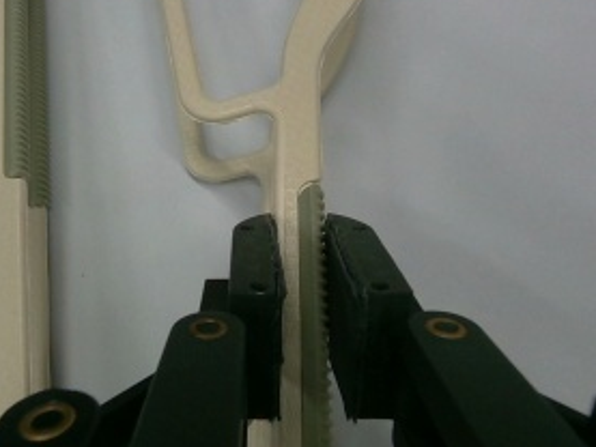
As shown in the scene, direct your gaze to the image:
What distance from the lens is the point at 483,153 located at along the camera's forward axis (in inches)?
5.62

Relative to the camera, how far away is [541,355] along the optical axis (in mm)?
123

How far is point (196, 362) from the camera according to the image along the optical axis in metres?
0.06

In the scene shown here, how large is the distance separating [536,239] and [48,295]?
0.14 metres

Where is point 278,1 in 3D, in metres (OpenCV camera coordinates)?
(-0.007, -0.079, 0.165)

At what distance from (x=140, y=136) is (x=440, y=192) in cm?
9.5

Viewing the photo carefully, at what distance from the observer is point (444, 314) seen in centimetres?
7.3

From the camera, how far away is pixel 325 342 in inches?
3.31

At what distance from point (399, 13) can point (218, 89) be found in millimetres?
66

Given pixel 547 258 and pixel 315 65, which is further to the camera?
pixel 547 258

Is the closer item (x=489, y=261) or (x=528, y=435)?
(x=528, y=435)

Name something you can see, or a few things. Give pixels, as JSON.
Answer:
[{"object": "hanger", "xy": [293, 130]}]

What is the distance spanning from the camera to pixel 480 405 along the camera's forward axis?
0.06 meters

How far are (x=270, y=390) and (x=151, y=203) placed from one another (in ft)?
0.28

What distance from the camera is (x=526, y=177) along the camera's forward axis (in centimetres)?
14.0

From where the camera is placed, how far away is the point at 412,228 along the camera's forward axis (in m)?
0.14

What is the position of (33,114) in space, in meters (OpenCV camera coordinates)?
(-0.083, -0.034, 0.140)
